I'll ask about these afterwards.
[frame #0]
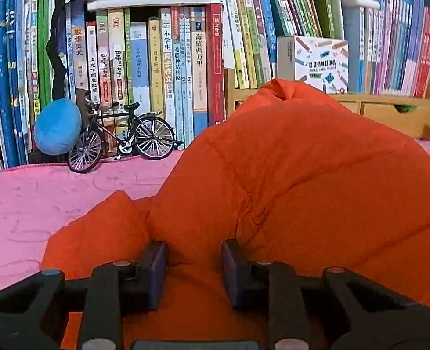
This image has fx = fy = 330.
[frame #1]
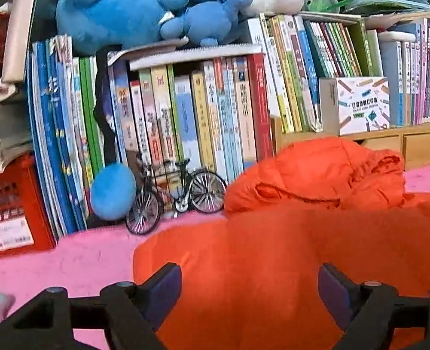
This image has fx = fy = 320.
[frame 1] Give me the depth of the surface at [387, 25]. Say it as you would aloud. Fifty centimetres
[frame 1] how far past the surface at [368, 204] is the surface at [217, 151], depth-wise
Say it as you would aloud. Sixteen centimetres
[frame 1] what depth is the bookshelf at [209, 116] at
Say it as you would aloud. Forty-nine centimetres
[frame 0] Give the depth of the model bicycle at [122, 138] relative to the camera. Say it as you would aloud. Forty-seven centimetres
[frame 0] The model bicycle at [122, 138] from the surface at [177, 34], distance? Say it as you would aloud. Eighteen centimetres
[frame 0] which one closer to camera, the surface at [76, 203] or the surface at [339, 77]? The surface at [76, 203]
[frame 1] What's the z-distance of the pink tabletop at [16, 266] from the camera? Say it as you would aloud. Thirty-seven centimetres
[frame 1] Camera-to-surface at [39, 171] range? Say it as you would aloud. Forty centimetres
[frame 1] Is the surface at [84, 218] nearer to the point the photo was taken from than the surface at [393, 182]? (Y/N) N
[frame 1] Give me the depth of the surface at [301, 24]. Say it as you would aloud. Fifty centimetres
